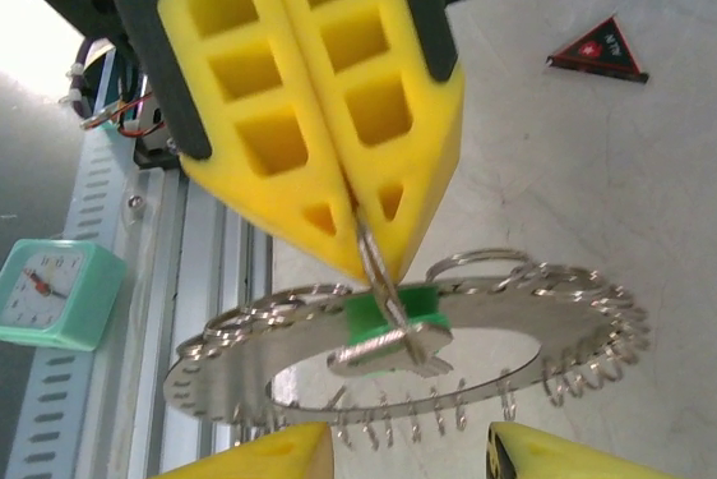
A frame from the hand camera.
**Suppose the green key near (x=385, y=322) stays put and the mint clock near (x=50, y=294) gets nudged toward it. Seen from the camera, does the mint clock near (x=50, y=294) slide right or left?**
right

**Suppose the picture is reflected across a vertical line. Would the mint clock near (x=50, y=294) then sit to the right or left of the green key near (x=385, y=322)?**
right

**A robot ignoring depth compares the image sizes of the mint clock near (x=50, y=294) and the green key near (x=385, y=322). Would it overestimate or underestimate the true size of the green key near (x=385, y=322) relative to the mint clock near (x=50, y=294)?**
overestimate

